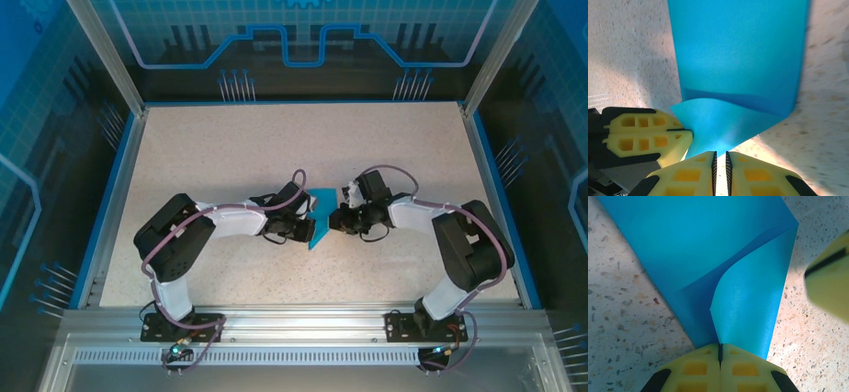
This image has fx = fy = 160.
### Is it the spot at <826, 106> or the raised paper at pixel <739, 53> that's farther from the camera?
The raised paper at pixel <739, 53>

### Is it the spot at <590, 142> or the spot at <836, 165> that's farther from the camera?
The spot at <590, 142>

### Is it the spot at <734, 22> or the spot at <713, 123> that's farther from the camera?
The spot at <713, 123>

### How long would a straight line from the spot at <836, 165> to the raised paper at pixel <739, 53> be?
7.7 cm

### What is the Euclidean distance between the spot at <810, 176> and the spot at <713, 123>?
6.8 cm

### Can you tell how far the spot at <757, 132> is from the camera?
9.7 cm

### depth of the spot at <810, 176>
8.5 cm

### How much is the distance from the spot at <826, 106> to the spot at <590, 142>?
14.1 cm

